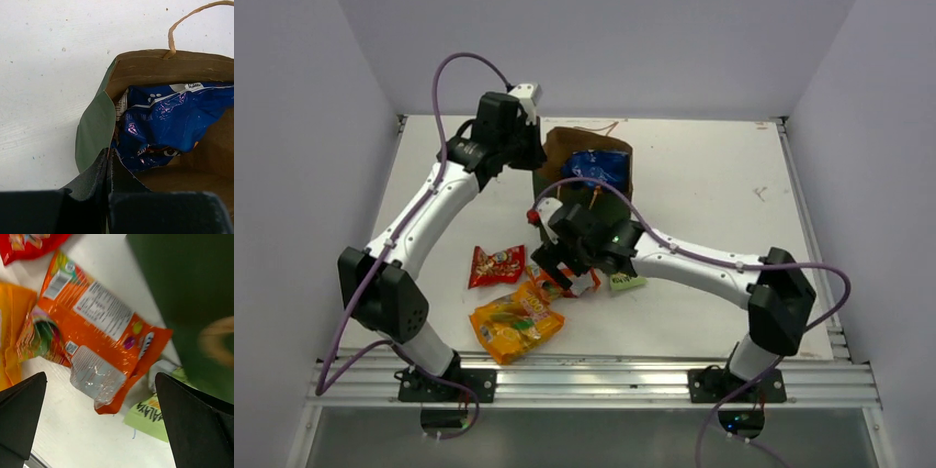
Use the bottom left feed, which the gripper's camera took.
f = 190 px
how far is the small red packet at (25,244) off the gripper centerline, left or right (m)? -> Close to 0.077 meters to the left.
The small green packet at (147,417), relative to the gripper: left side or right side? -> Going by the photo, right.
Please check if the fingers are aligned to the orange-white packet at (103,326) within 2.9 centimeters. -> Yes.
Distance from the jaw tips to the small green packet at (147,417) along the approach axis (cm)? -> Something like 1.5 centimeters.
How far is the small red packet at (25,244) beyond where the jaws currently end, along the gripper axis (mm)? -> That'd be 128 millimeters.
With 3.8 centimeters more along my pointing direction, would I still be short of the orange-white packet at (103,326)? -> Yes.
